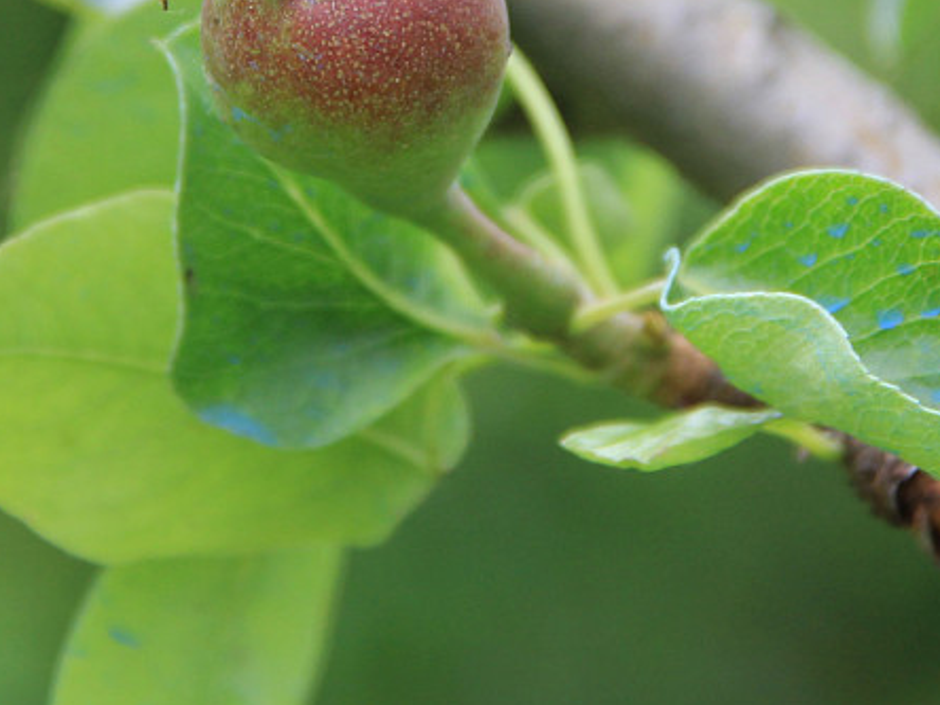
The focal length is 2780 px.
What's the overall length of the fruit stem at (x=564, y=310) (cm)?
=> Approximately 3.2 cm
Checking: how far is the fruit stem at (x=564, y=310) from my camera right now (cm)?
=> Approximately 23.0 cm
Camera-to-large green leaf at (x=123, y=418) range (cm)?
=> Approximately 23.8 cm
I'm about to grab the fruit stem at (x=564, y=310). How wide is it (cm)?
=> Approximately 0.5 cm
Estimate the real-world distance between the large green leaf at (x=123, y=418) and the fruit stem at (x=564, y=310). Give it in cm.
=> Approximately 3.9 cm
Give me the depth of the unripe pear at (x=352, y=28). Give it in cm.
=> Approximately 19.7 cm
